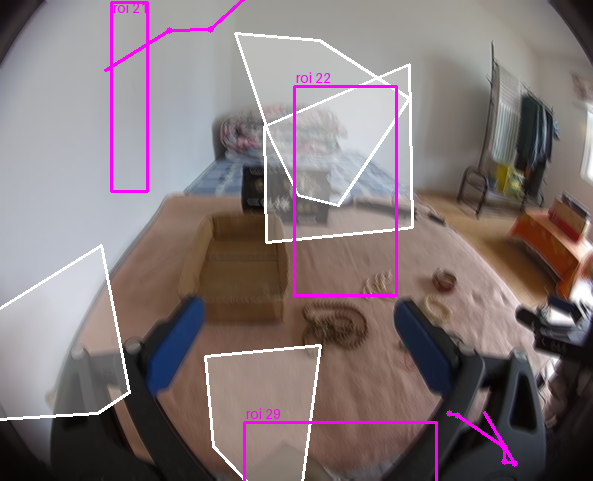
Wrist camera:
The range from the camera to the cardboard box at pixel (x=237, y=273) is 430 mm.
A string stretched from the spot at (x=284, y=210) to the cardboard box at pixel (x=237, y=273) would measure 238 mm.
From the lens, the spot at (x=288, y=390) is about 247 mm away.
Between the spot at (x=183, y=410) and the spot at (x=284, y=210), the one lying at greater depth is the spot at (x=284, y=210).
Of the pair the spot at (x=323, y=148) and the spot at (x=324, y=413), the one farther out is the spot at (x=323, y=148).
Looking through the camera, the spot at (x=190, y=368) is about 256 mm away.
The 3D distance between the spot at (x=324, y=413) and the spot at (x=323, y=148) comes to 1321 mm.
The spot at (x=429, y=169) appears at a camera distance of 1891 mm.
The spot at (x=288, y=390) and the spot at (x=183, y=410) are 145 mm apart.
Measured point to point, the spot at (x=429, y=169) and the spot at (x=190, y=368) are 2319 mm apart.
